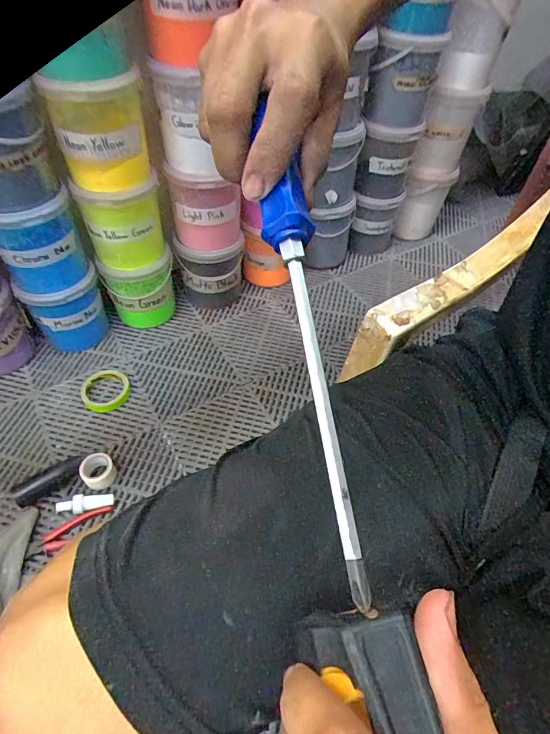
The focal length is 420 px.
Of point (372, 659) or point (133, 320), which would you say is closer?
point (372, 659)

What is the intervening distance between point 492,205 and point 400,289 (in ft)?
1.659

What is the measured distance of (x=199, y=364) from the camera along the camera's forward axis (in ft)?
3.098

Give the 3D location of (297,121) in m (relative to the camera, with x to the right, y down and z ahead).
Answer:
(0.010, -0.107, 0.183)

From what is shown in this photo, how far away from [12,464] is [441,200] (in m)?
1.222

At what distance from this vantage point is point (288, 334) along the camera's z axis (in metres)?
1.002

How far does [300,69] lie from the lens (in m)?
0.180

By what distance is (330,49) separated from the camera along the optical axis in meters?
0.196

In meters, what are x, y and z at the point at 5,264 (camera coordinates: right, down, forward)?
(-0.500, -0.190, 0.778)

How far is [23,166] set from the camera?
678 millimetres

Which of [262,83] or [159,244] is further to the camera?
[159,244]

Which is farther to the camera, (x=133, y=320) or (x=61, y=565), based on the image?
(x=133, y=320)

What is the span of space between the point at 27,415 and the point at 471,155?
1409 mm

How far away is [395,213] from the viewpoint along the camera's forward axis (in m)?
1.137

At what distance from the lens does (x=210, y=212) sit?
0.858 meters

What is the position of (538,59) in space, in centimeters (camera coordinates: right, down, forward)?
(74.1, -86.3, 118.1)

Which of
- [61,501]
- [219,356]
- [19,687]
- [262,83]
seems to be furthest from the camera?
[219,356]

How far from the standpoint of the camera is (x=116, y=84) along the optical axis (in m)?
0.655

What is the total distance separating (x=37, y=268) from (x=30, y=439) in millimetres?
327

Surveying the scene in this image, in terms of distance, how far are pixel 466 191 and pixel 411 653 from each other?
152.5 cm

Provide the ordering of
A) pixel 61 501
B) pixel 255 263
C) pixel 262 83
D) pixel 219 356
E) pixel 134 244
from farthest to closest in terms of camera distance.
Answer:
pixel 255 263, pixel 219 356, pixel 134 244, pixel 61 501, pixel 262 83

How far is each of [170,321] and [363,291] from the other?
50.8cm

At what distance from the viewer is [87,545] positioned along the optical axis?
0.683 feet
